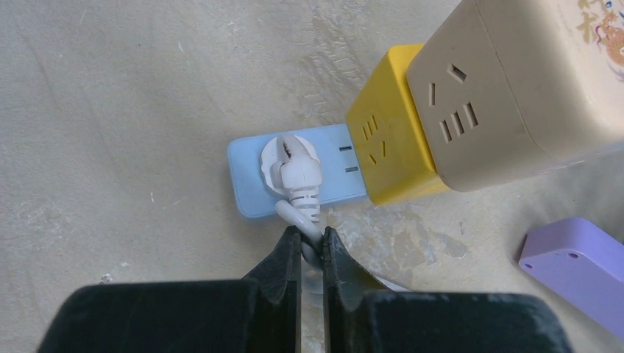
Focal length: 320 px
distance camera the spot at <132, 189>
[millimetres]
About 174 millimetres

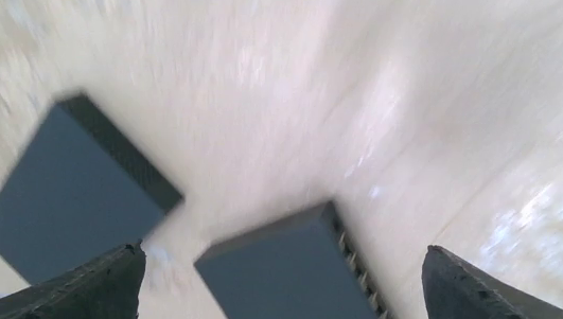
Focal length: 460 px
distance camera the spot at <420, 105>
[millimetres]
About 236 millimetres

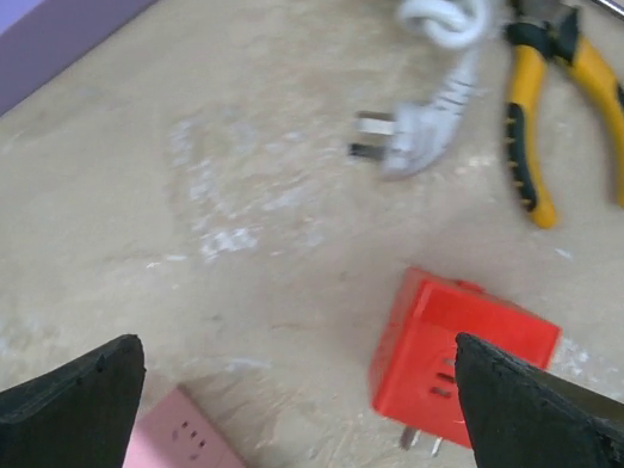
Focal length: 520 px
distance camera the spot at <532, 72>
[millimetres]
About 242 millimetres

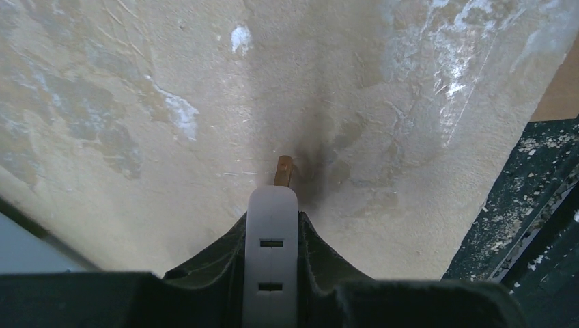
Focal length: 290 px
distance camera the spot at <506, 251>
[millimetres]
About 178 millimetres

